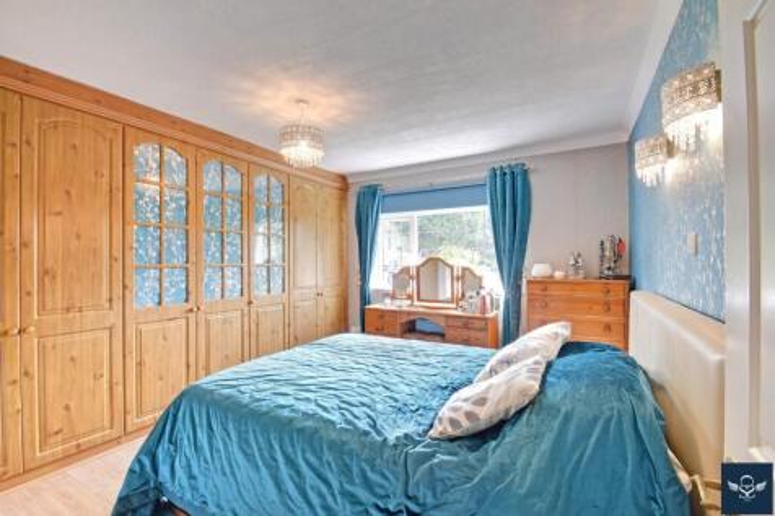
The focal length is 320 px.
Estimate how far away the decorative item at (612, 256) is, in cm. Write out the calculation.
Opposite edges: (612, 234), (612, 277)
True size ≈ 35.4 cm
Size in the image = 277 - 234 = 43 px
Distance from the camera = focal length · true size / size in the image = 320 · 35.4 / 43 = 263.4 cm
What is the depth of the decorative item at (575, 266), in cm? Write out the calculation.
Opposite edges: (575, 251), (576, 278)
True size ≈ 23.4 cm
Size in the image = √((576 - 575)² + (278 - 251)²) = 27 px
Distance from the camera = focal length · true size / size in the image = 320 · 23.4 / 27 = 277.3 cm
